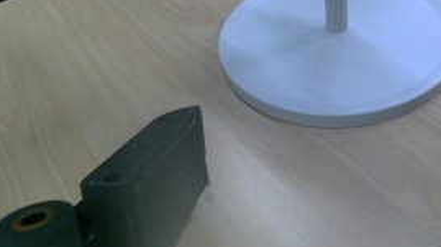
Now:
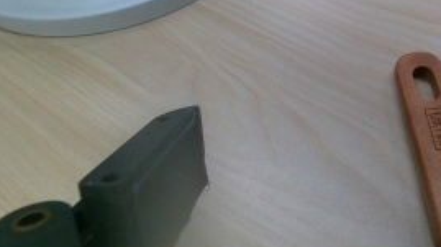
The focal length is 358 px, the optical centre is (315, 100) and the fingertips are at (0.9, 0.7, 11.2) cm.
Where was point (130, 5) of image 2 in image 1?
[366, 112]
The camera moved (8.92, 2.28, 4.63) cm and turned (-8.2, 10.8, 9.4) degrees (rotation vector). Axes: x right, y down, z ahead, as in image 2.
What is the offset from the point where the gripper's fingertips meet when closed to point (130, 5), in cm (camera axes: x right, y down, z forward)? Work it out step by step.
Same point in image 1: (366, 112)
Lens distortion: small
With the camera's turn undone = (366, 112) rotated by (8.2, -10.8, -9.4) degrees = (296, 58)
Parallax in x = 296 - 130 = 166 px
Pixels from centre = 296 - 315 = -19 px
Depth = (focal length * move right - pixels from centre * move ahead) / parallax = (358 * 8.92 - (-19) * 4.63) / 166 = (3193.36 - (-87.97)) / 166 = 3281.33 / 166 = 19.8 cm
Right of the camera ~ -10.4 cm
Down from the camera ~ -5.3 cm
From the fingertips = (right, down, depth) - fingertips = (-10.4, -5.3, 19.8) - (0.9, 0.7, 11.2) = (-11.3, -6.0, 8.6) cm
Between the fingers? no
